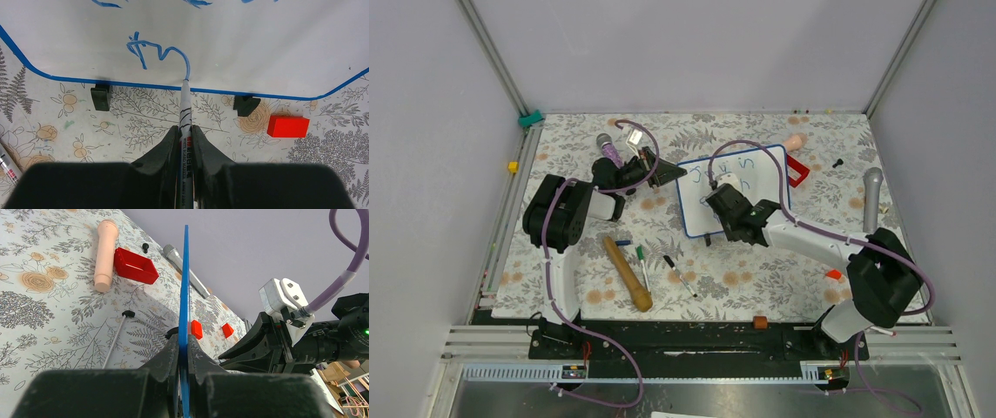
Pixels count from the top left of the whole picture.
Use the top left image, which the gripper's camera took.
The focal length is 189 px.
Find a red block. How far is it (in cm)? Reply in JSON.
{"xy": [288, 125], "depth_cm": 23.7}
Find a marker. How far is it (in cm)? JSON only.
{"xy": [184, 109], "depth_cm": 15.1}
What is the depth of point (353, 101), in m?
0.264
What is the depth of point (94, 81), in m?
0.172
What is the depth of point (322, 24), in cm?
12.6
